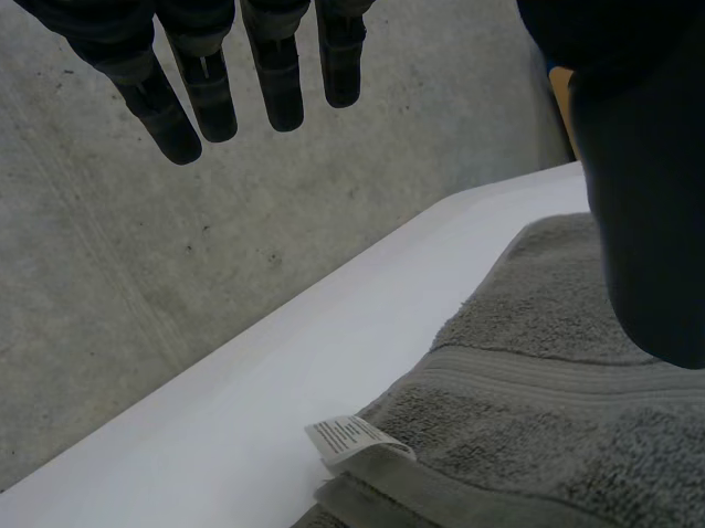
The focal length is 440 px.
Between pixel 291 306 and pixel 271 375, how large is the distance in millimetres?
209

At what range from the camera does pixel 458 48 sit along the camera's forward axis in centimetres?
102.7

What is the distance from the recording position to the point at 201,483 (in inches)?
14.47

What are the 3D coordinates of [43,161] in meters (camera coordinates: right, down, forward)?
(-0.389, -0.129, 0.543)

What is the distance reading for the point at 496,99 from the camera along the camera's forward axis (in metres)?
1.10

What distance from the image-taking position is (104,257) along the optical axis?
0.57m

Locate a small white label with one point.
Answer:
(356, 435)

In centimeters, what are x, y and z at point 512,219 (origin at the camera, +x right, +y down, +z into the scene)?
(21.9, -6.1, 59.3)

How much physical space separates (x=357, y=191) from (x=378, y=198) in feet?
0.17

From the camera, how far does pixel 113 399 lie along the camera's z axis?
0.57m

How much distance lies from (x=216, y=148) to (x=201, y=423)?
413mm

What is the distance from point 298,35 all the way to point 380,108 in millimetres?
206

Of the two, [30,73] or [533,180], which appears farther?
[533,180]

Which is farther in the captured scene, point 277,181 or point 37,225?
point 277,181

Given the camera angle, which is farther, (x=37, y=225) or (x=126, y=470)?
(x=37, y=225)

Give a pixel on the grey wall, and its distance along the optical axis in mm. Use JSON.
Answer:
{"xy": [130, 286], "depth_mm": 591}

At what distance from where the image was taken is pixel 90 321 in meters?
0.56

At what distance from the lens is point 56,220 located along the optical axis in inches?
21.54

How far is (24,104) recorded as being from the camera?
0.54 metres
